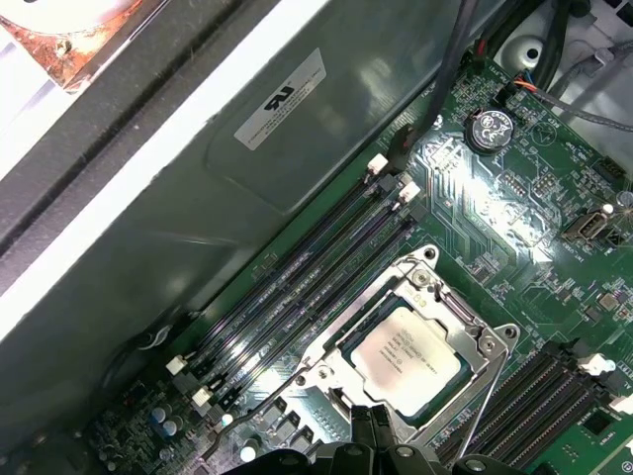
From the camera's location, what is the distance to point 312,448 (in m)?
0.199

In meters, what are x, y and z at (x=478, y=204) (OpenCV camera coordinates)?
(0.082, -0.019, 0.200)

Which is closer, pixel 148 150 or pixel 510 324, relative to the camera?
pixel 148 150

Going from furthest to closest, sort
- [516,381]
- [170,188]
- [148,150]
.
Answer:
[516,381] > [170,188] > [148,150]

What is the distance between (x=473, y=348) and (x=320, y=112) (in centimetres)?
13.5

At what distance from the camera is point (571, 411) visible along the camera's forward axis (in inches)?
7.29

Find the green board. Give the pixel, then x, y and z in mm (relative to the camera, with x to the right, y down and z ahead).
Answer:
(514, 198), at (100, -22, 199)

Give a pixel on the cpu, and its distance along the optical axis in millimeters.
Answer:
[406, 348], 192 millimeters

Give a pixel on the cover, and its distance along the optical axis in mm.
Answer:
[366,315], 195 mm

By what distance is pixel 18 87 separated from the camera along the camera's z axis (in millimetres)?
255

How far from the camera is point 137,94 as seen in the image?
0.061 metres

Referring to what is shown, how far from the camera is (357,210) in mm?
203

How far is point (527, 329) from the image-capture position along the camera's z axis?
0.639ft

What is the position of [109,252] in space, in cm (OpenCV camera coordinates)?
(-5.1, 0.3, 9.6)

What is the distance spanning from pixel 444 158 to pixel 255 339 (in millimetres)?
136

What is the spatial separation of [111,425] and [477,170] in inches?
9.44

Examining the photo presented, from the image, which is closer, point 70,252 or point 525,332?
point 70,252

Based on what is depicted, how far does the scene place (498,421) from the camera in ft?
0.622

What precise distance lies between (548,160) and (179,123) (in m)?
0.196

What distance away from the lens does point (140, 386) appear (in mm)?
215
